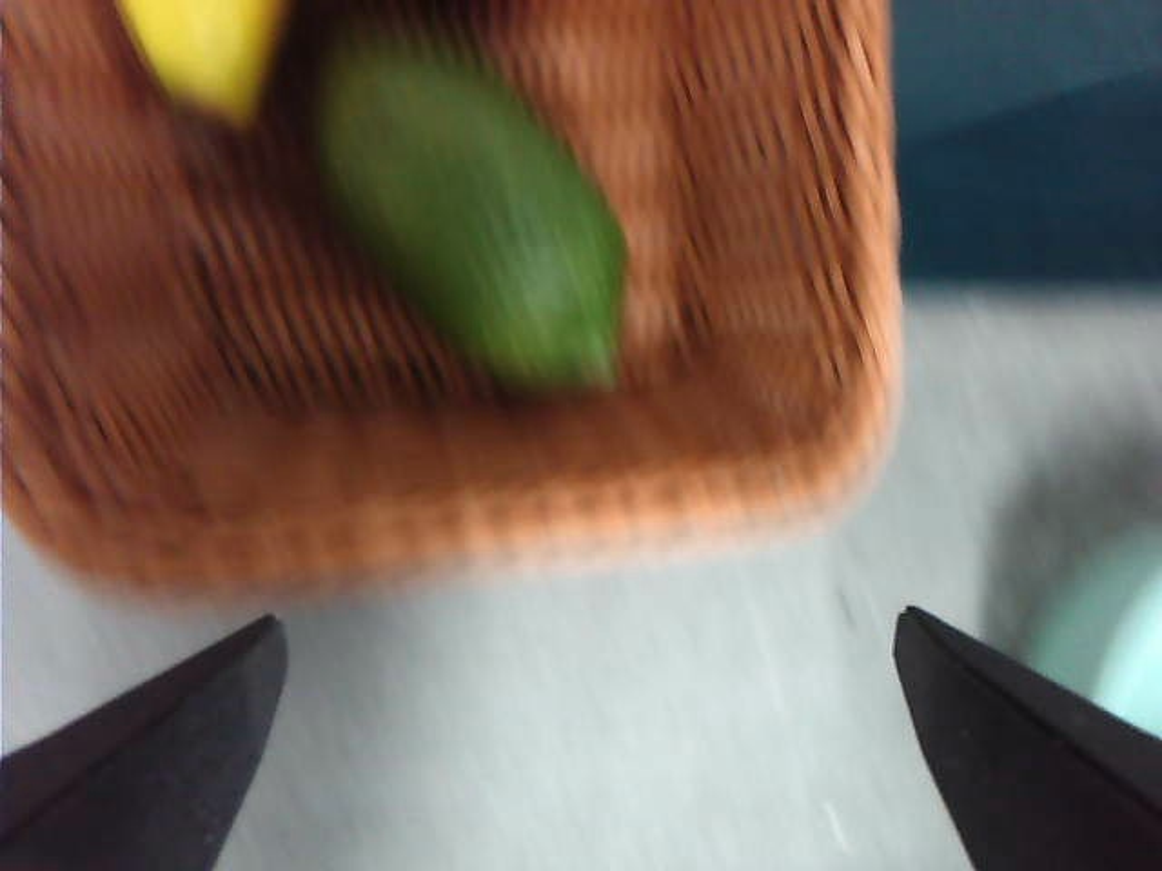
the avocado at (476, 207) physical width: 4.9 cm.
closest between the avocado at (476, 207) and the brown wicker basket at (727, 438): The avocado.
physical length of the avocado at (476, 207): 9.4 cm.
